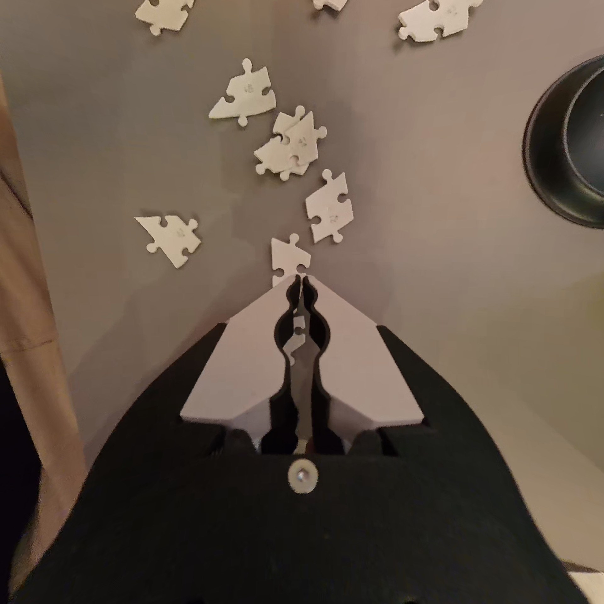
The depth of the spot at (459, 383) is 0.150 m.
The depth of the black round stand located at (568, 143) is 0.129 m.
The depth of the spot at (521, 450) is 0.148 m.
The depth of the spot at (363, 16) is 0.146 m.
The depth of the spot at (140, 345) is 0.168 m.
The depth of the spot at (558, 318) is 0.143 m.
